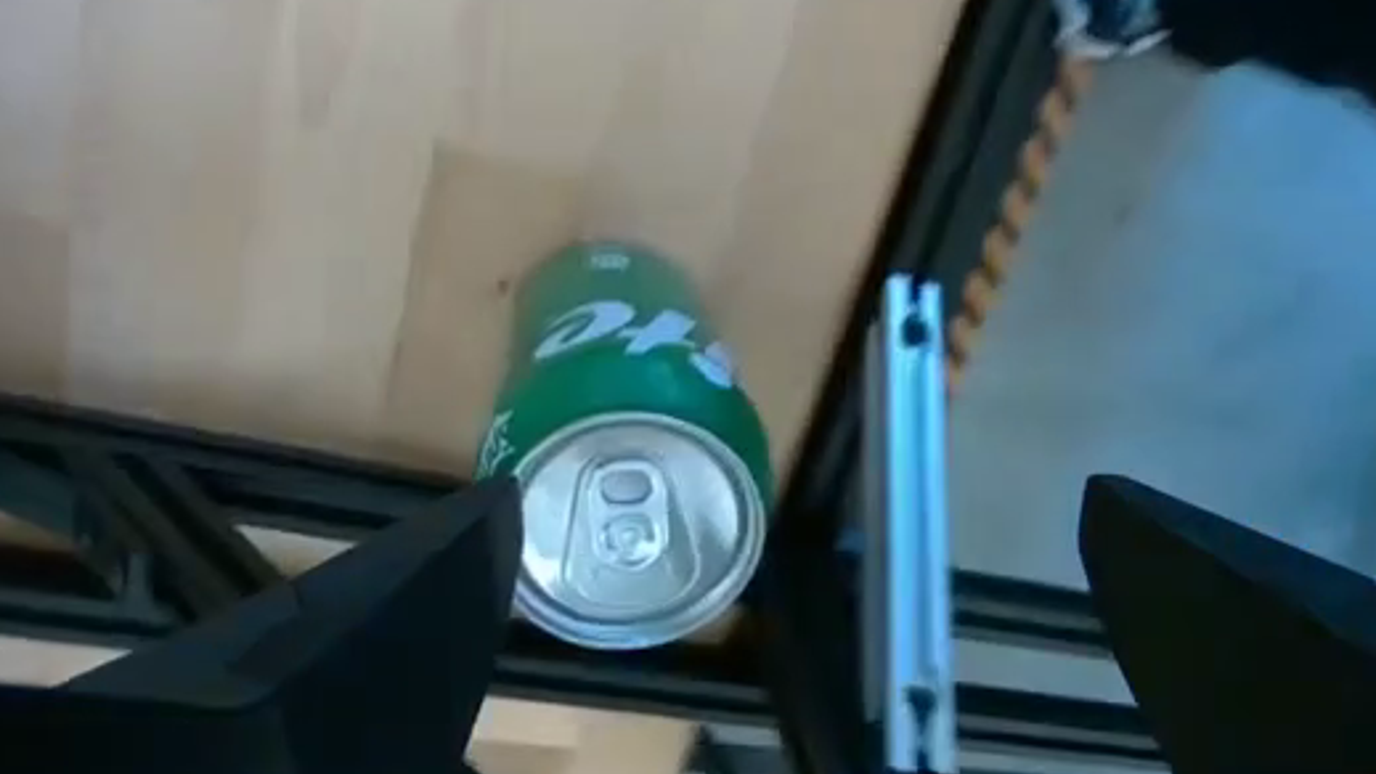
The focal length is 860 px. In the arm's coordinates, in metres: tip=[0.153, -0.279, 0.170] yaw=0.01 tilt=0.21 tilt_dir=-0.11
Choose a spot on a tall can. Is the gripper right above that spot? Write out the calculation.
Tall can: at (627, 430)
Spot straight below the gripper: (628, 220)
Offset right in the picture ≈ -0.013 m
Offset up in the picture ≈ -0.021 m
Picture right, in the arm's axes = (cos(yaw), sin(yaw)) = (cos(0.01), sin(0.01)) = (1.000, 0.010)
Picture up, in the arm's axes = (-sin(yaw), cos(yaw)) = (-0.010, 1.000)
Move = offset right × picture right + offset up × picture up = -0.013 × (1.000, 0.010) + (-0.021) × (-0.010, 1.000) = (-0.013, -0.021) m
New position = tip + move = (0.153, -0.279) + (-0.013, -0.021) = (0.140, -0.300) m
Distance to move = √((-0.013)² + (-0.021)²) = 0.025 m
Lined up (within 0.02 m)? 0.025 ≥ 0.02, so no
